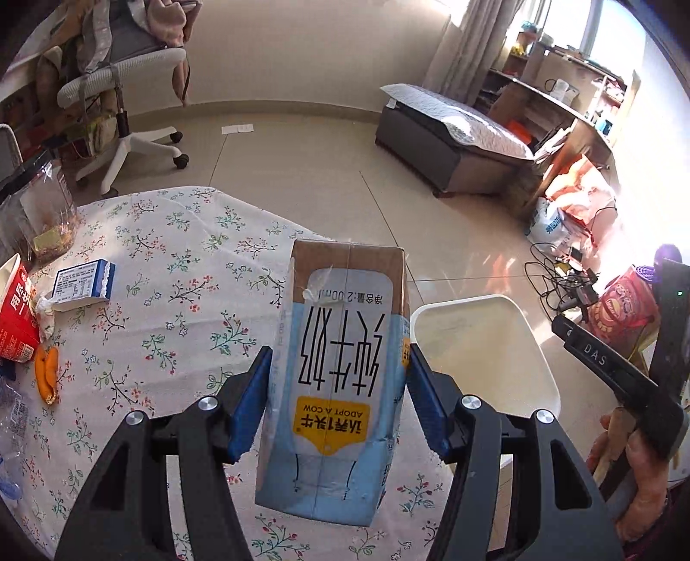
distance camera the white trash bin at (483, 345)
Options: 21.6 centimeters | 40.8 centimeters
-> 40.8 centimeters
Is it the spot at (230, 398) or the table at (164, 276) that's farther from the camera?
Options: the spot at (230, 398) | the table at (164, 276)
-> the table at (164, 276)
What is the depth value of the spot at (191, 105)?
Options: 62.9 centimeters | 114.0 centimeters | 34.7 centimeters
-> 114.0 centimeters
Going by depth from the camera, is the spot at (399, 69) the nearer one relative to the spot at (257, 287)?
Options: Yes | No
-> No
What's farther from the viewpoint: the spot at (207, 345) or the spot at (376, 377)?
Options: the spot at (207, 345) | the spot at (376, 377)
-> the spot at (207, 345)
